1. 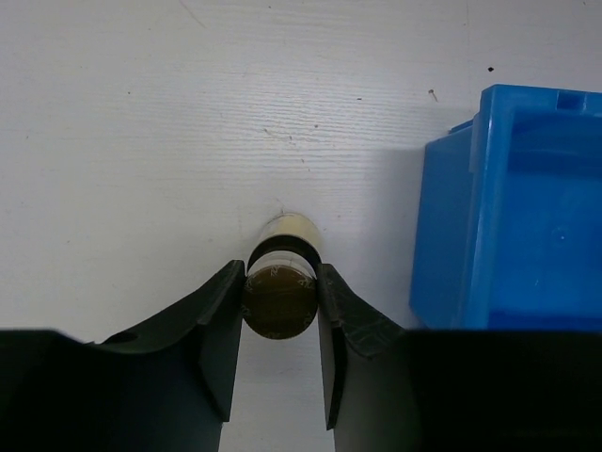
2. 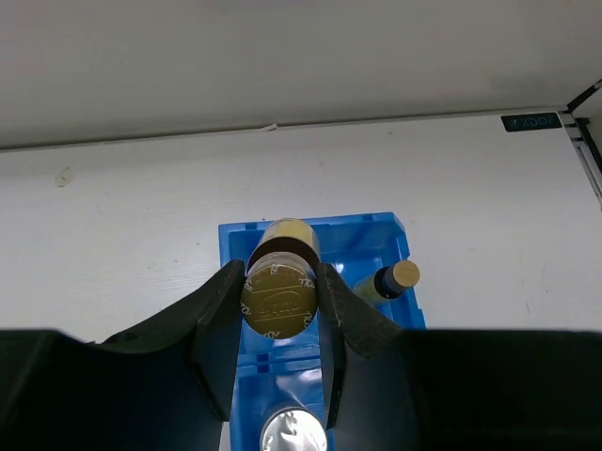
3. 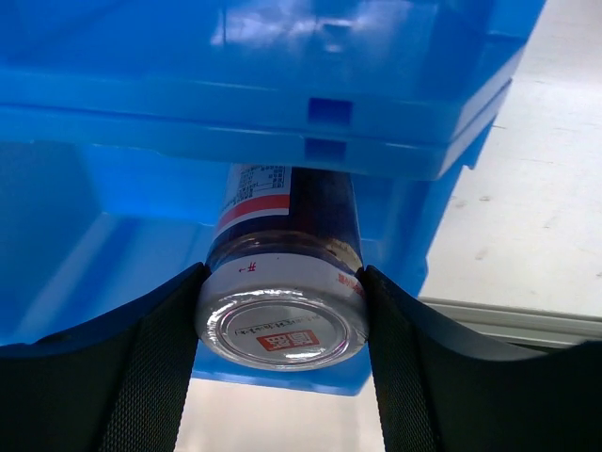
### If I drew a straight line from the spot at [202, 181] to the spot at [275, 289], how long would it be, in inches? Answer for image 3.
Approx. 6.0 in

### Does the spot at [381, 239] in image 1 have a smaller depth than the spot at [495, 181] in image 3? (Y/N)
N

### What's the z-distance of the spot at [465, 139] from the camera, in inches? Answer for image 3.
Approx. 4.1 in

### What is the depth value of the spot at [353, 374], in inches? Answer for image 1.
Approx. 2.4 in

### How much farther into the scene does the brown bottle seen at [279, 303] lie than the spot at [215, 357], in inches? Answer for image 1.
Approx. 1.4 in

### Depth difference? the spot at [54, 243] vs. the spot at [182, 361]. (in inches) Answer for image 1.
Approx. 8.2 in

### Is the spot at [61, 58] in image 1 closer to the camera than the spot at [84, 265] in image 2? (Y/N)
Y

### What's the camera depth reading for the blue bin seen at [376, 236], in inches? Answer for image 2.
Approx. 18.9 in

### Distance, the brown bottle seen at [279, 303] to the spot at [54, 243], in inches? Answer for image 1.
Approx. 9.1 in

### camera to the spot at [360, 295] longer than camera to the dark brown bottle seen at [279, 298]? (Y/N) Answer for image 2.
Y

